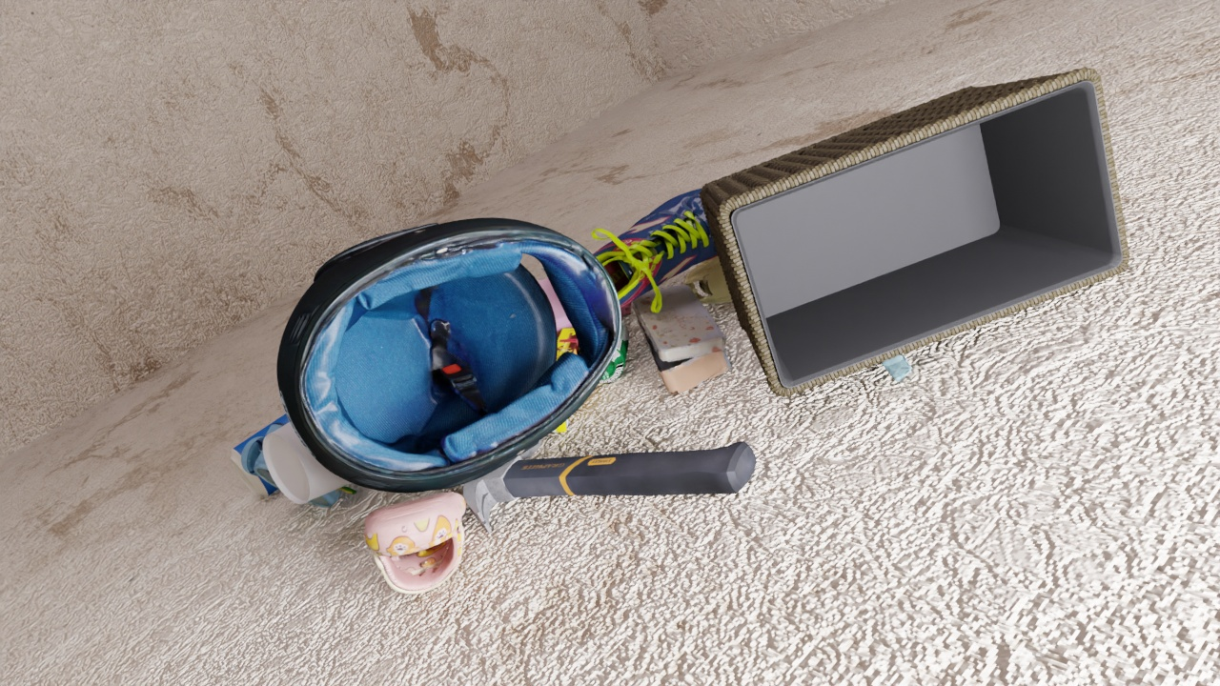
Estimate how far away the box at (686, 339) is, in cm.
99.1
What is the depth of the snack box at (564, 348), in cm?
99.7
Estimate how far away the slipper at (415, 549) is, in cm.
76.9
